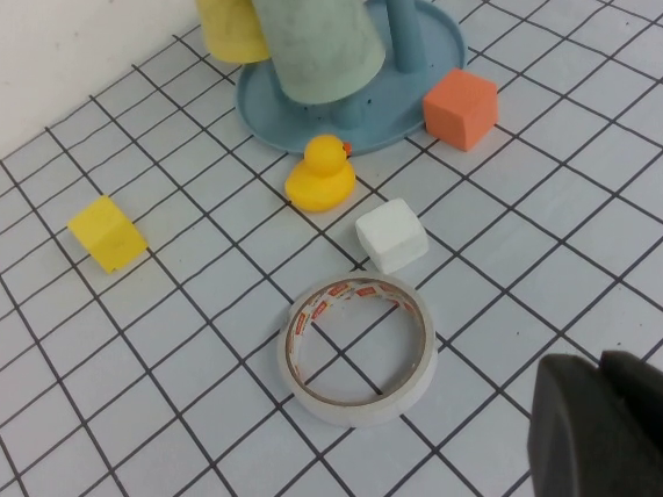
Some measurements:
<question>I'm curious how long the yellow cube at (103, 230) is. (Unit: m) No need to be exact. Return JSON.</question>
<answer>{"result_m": 0.05}</answer>
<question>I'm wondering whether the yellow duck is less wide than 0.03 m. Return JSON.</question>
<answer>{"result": false}</answer>
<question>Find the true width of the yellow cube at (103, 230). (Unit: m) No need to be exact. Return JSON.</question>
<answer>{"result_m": 0.03}</answer>
